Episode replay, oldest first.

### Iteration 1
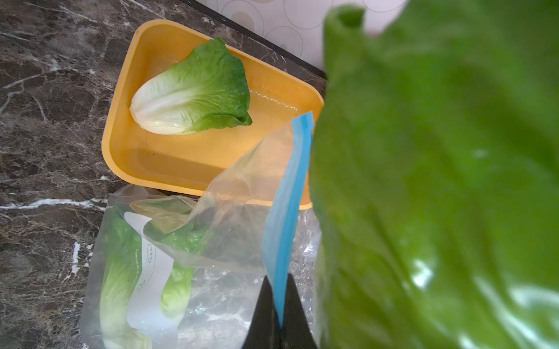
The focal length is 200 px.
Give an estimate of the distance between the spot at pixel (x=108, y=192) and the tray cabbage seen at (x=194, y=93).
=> about 19.3 centimetres
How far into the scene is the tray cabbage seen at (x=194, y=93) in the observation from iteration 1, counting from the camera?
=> about 28.3 centimetres
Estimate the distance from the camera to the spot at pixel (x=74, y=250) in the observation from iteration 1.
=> about 27.3 centimetres

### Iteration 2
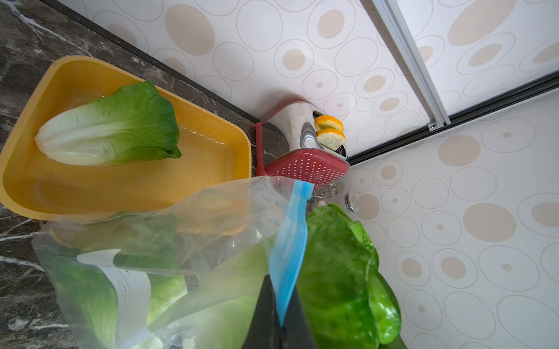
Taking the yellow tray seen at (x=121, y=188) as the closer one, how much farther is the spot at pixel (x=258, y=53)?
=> about 14.5 centimetres
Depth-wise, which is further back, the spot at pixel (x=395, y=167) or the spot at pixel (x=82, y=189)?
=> the spot at pixel (x=395, y=167)

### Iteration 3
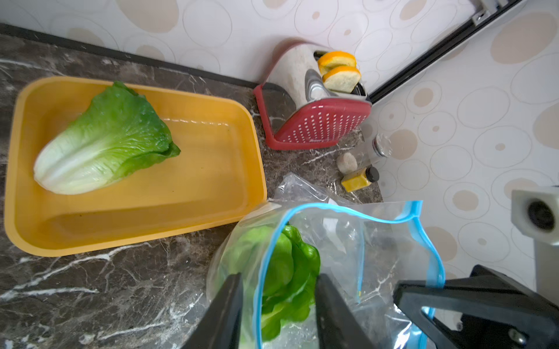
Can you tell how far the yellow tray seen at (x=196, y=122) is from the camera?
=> about 44.6 centimetres
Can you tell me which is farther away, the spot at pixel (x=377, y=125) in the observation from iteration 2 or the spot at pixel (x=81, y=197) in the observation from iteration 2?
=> the spot at pixel (x=377, y=125) in the observation from iteration 2
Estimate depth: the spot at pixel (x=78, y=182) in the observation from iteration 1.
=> about 28.6 centimetres

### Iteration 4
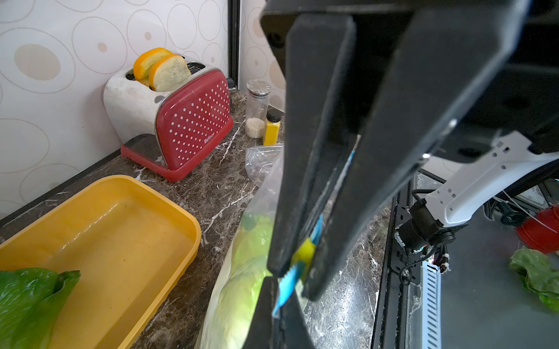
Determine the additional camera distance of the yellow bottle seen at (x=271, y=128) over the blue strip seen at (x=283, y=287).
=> about 50.1 centimetres
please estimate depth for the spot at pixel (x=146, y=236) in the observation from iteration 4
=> about 40.2 centimetres
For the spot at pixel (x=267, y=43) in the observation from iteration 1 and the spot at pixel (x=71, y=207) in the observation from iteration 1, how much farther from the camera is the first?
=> about 20.9 centimetres
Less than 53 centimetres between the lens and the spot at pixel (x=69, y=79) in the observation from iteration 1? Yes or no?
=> yes
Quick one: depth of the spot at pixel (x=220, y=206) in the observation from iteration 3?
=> about 42.1 centimetres
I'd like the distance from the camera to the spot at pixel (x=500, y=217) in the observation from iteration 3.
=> about 52.6 centimetres
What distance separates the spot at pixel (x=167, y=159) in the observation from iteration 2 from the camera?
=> about 41.6 centimetres
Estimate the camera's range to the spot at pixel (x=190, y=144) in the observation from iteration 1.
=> about 35.6 centimetres
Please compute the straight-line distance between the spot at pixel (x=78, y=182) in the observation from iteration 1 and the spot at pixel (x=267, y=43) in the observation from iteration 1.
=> about 46.2 centimetres
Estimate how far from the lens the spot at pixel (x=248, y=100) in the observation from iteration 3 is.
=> about 55.1 centimetres
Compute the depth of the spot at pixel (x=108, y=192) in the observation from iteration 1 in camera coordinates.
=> about 29.8 centimetres
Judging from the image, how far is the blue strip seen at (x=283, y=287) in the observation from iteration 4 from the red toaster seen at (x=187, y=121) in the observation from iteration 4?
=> about 44.0 centimetres
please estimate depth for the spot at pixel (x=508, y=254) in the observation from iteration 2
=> about 52.4 centimetres
